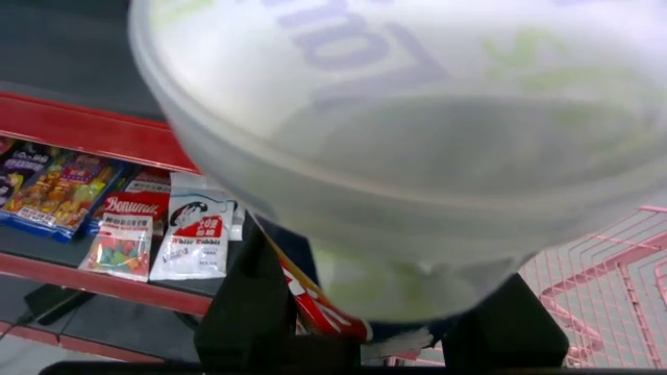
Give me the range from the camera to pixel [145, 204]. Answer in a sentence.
The distance between the lens and pixel [145, 204] is 663mm.
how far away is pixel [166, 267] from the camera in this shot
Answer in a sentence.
Looking through the camera, pixel [166, 267] is about 621mm away.
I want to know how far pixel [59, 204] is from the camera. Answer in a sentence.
Pixel [59, 204] sits 662mm from the camera.
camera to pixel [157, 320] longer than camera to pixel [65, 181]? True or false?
True.
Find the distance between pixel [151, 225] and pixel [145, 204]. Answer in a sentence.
Measured in 3D, the distance from pixel [151, 225] to pixel [145, 204] is 51mm.
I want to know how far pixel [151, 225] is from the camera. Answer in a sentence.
The estimated depth of pixel [151, 225] from the camera is 640mm.
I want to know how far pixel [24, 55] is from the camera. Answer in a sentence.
The camera's distance to pixel [24, 55] comes out to 331mm.
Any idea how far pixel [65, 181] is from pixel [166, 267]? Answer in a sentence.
distance from pixel [65, 181] to pixel [166, 267] is roughly 295mm
